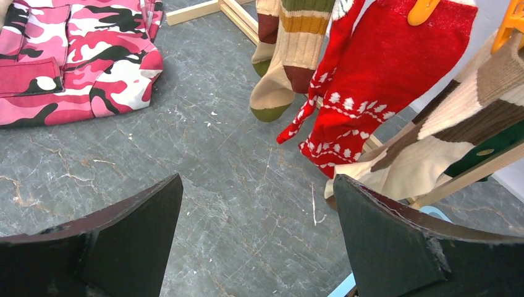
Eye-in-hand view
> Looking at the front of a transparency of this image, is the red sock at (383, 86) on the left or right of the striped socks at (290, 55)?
right
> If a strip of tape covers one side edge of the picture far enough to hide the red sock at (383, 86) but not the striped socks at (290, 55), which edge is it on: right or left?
right
